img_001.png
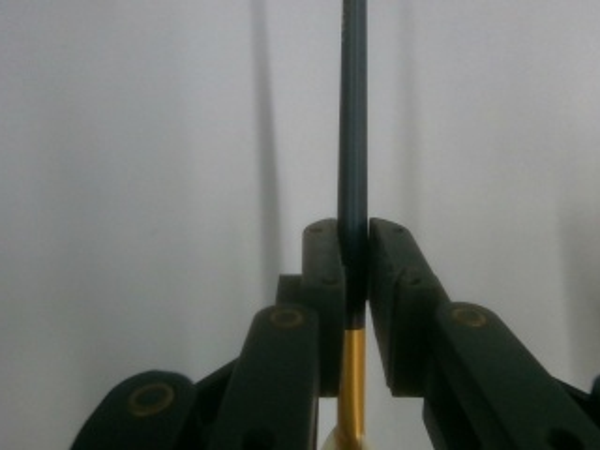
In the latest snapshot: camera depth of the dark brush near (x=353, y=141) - 0.09 m
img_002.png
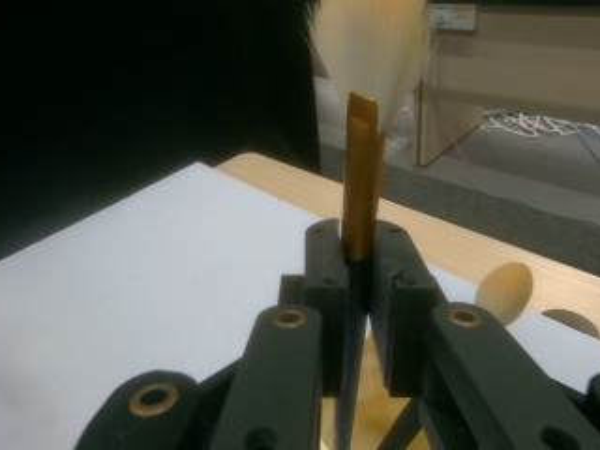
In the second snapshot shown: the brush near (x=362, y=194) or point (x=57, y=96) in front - The brush near (x=362, y=194)
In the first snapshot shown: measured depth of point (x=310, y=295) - 0.07 m
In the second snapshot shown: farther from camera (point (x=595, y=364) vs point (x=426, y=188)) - Point (x=426, y=188)
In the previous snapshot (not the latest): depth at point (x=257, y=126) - 0.17 m
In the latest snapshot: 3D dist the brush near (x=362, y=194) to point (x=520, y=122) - 2.31 m
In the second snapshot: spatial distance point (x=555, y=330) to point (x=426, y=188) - 1.43 m
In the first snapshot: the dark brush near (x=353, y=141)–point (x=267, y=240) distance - 0.08 m
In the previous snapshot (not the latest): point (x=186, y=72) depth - 0.16 m
